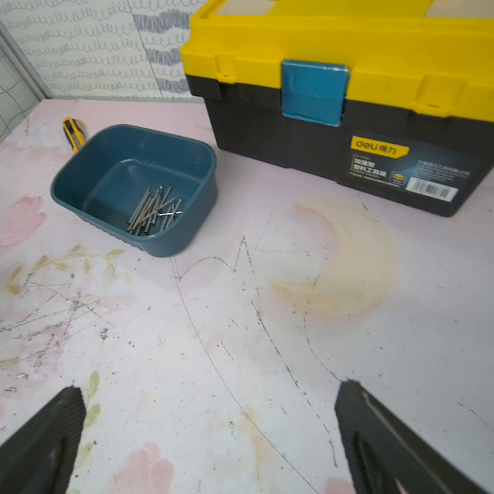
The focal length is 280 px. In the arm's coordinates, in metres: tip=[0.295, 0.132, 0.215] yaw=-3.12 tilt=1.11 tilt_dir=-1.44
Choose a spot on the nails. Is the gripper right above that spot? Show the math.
Nails: pixel (153, 209)
Spot straight below the gripper: (254, 437)
Gap right in the image ≈ -0.128 m
Gap up in the image ≈ 0.276 m
Image right, in the arm's axes = (cos(yaw), sin(yaw)) = (cos(-3.12), sin(-3.12)) = (-1.000, -0.022)
Image up, in the arm's axes = (-sin(yaw), cos(yaw)) = (0.022, -1.000)
Move = gap right × image right + gap up × image up = -0.128 × (-1.000, -0.022) + 0.276 × (0.022, -1.000) = (0.134, -0.273) m
New position = tip + move = (0.295, 0.132) + (0.134, -0.273) = (0.429, -0.141) m
Length of the move = √(0.134² + (-0.273)²) = 0.304 m
Lined up (within 0.02 m)? 0.304 ≥ 0.02, so no
